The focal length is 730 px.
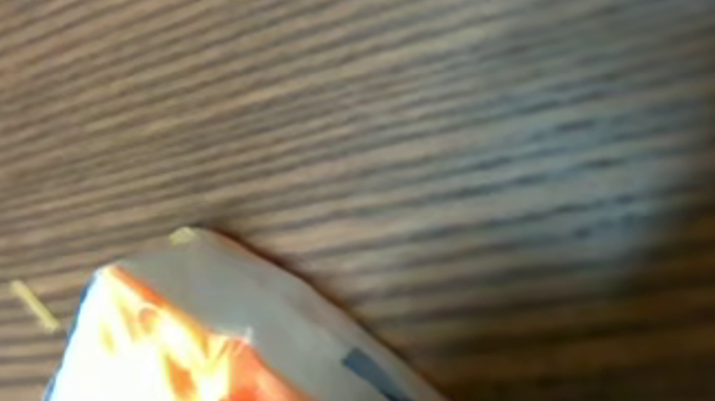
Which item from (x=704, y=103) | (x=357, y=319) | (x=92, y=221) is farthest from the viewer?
(x=92, y=221)

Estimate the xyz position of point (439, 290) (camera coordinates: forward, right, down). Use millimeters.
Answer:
(101, 11, 12)

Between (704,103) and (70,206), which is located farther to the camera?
(70,206)

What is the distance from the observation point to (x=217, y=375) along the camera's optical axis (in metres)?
0.092

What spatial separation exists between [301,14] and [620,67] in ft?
0.148

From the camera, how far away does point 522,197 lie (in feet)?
0.310

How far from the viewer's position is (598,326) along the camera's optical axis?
0.304ft

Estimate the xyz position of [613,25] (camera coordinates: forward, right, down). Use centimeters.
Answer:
(8.8, 3.1, -2.1)

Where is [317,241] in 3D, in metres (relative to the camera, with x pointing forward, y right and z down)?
(0.108, -0.006, 0.006)

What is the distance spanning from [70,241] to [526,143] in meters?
0.083

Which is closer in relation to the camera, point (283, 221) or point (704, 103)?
point (704, 103)

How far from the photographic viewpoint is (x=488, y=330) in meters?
0.098

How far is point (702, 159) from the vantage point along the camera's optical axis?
0.085m

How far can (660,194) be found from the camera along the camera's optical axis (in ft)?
0.287

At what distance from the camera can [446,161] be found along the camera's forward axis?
0.098 m

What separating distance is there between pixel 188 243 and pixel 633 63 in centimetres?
6.9

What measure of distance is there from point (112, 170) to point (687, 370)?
93 millimetres

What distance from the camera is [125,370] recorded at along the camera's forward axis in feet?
0.341

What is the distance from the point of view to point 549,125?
9.2 centimetres

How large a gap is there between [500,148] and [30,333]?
0.097 metres

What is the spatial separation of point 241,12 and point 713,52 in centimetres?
6.5

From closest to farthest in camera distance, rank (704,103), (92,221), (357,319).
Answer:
(704,103) → (357,319) → (92,221)
